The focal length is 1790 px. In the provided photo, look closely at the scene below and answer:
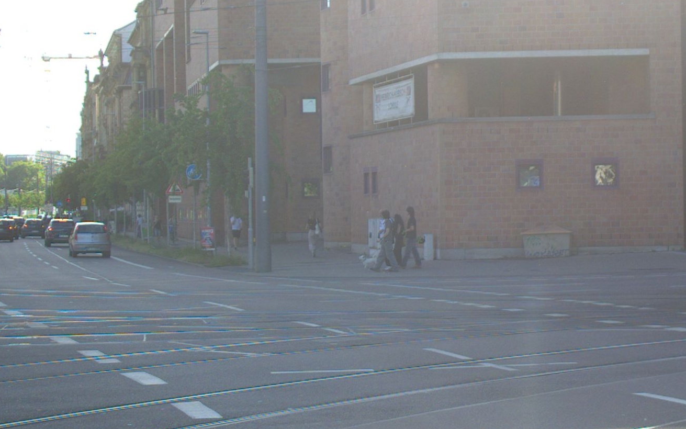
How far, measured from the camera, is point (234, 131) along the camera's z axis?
6174 cm

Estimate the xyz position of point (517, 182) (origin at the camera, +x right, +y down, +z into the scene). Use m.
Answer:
(5.56, -1.03, 57.07)

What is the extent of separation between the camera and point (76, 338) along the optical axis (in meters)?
23.2

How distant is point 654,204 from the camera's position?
186 ft

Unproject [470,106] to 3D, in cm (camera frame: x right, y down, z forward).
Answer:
(417, -348, 5861)

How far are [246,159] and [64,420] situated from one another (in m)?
46.5

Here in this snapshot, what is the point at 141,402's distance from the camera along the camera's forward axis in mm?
15441

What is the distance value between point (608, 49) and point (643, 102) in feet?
9.45

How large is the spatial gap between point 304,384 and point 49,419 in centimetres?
297

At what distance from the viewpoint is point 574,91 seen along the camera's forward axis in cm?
6293

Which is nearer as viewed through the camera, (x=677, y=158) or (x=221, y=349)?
(x=221, y=349)

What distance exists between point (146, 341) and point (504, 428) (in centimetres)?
1009

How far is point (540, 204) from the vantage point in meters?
57.0

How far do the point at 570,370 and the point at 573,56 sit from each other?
4190cm

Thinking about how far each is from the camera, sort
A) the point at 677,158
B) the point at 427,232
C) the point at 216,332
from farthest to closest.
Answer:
the point at 677,158 → the point at 427,232 → the point at 216,332

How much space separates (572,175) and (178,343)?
36269 millimetres

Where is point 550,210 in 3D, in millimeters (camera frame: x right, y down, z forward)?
(6623, -134, 57005)

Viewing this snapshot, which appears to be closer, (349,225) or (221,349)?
(221,349)

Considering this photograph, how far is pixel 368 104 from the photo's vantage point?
71569 mm

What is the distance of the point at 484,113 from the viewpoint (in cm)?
5702

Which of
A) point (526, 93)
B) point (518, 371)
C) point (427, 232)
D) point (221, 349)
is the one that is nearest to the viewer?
point (518, 371)

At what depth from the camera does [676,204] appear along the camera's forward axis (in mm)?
56723
